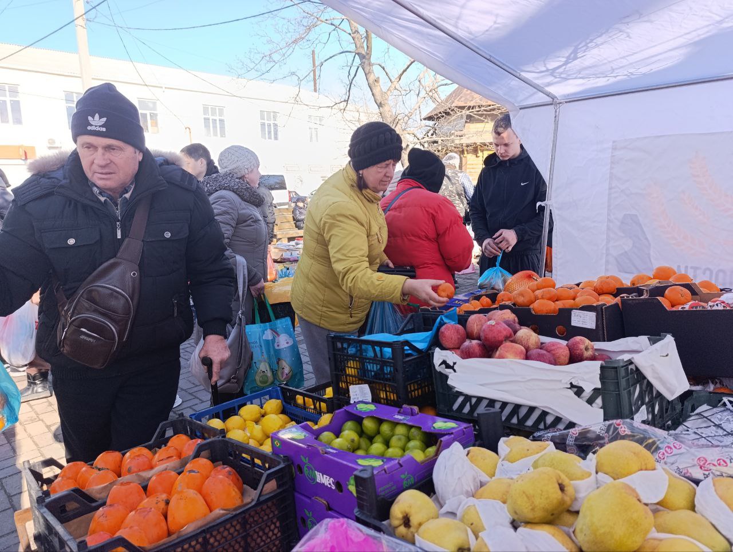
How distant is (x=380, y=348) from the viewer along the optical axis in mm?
2164

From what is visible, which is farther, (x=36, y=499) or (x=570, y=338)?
(x=570, y=338)

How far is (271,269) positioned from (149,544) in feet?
20.3

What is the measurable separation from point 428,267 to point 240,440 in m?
1.62

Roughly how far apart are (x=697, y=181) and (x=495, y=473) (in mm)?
3403

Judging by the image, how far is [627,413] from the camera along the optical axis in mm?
1696

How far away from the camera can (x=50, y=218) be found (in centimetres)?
222

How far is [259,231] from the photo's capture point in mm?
4551

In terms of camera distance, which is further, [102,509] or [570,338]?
[570,338]

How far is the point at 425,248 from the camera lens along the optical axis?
333 centimetres

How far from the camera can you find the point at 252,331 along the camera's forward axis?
3875 millimetres

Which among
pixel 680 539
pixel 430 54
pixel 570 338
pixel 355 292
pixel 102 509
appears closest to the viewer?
pixel 680 539

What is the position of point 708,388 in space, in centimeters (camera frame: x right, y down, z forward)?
(146, 48, 228)

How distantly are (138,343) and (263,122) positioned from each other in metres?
32.0

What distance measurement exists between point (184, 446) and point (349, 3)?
8.51 feet

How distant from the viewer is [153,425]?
2568 mm

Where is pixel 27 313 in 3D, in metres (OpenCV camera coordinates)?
(-2.89, 0.32, 4.54)

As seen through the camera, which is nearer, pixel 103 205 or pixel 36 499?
pixel 36 499

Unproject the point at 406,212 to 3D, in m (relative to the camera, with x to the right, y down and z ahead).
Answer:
(0.25, -0.40, 3.33)

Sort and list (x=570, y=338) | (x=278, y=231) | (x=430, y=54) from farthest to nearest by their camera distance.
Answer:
(x=278, y=231) → (x=430, y=54) → (x=570, y=338)

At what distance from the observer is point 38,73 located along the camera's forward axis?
22641 mm

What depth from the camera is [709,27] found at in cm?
291

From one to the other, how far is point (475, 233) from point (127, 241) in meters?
3.59
